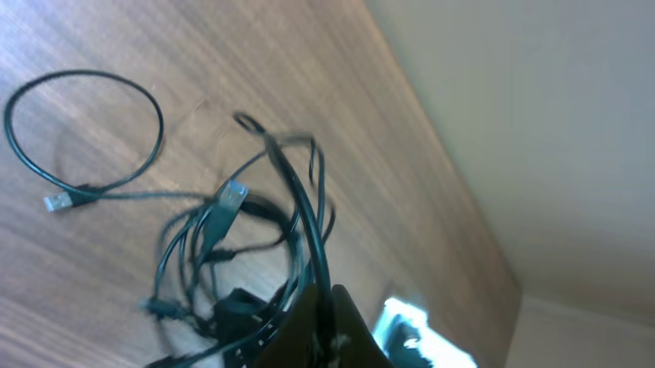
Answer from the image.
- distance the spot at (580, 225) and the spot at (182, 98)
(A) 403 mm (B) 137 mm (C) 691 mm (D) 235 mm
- C
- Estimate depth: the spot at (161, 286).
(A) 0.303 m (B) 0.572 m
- A
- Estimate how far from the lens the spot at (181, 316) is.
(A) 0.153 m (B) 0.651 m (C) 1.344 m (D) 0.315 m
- D
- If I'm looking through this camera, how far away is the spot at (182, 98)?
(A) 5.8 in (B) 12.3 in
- B
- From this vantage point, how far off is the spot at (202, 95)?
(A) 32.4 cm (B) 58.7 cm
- A
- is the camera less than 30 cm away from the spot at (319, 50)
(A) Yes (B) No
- B
